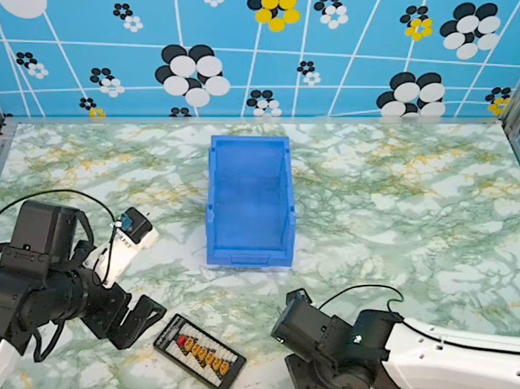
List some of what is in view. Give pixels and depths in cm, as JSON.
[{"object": "blue plastic bin", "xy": [251, 196], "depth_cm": 109.5}]
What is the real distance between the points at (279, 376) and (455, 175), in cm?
57.1
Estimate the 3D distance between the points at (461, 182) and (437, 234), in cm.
15.4
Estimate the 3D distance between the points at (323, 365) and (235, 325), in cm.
25.1
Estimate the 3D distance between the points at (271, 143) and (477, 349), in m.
0.610
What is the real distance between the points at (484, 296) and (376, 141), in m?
0.389
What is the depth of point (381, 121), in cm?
123.8
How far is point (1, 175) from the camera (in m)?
1.138
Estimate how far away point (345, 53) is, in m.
1.128
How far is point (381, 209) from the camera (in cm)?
107.1
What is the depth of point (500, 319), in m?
0.923
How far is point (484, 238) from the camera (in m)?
1.028
